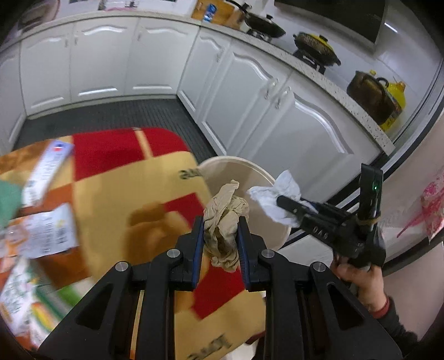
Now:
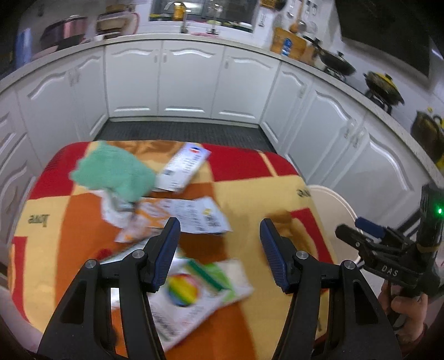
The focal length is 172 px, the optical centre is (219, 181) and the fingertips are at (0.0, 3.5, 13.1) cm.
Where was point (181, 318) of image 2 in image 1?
out of view
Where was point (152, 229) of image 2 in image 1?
[13, 258]
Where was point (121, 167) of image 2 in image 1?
out of view
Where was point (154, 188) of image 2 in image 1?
[22, 205]
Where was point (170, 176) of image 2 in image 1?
[32, 187]
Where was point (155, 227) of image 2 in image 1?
[13, 255]
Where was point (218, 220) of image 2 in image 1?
[67, 233]
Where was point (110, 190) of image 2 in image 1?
out of view
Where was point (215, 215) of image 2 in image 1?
[67, 227]
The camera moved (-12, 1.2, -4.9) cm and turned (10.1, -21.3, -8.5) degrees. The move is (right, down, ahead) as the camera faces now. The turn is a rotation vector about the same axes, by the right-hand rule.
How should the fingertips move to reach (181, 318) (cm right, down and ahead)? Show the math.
Match in image 1: out of view, so can't triangulate
Depth ≈ 11.5 cm
Right of the camera ≈ -3.4 cm
Down from the camera ≈ 12.5 cm
From the fingertips = (right, down, depth) - fingertips = (-3.4, 12.5, 11.5) - (0.0, 3.5, 13.1) = (-3.4, 9.0, -1.6) cm
Between the fingers? no
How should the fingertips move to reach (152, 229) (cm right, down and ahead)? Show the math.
Match in image 1: (13, 258)
Lens distortion: too large to triangulate
Depth ≈ 16.5 cm
Right of the camera ≈ -7.1 cm
Down from the camera ≈ 5.1 cm
From the fingertips = (right, down, depth) - fingertips = (-7.1, 5.1, 16.5) - (0.0, 3.5, 13.1) = (-7.1, 1.6, 3.4) cm
Between the fingers? no
